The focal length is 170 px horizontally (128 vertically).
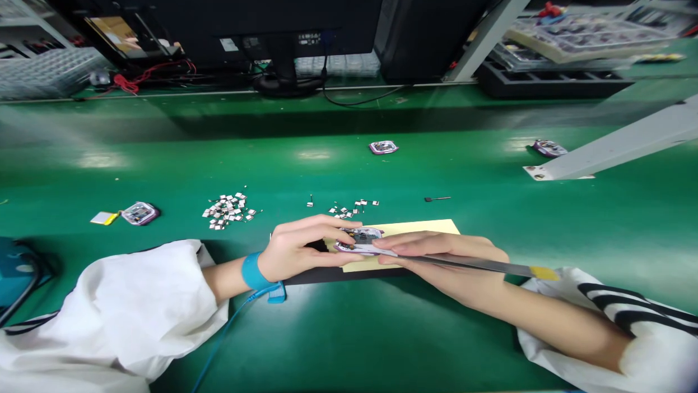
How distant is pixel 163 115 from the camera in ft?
1.633

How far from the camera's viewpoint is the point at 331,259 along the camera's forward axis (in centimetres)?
16.1

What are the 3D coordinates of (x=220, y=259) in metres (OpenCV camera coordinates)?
(-0.170, 0.111, 0.203)

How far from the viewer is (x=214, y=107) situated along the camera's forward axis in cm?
53.1

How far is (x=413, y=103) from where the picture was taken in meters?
0.502

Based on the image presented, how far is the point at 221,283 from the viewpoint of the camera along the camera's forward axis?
0.152m

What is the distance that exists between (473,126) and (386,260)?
90.1cm

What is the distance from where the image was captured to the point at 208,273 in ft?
0.517

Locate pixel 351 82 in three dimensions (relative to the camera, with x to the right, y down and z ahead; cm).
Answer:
(0.1, -45.9, 54.2)

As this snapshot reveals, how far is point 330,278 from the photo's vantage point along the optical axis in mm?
206

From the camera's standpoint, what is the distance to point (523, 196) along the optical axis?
0.335 m

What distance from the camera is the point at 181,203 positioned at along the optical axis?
241 mm

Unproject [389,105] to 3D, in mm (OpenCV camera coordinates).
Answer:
(96, -306, 468)

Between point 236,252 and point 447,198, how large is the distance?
33.6cm
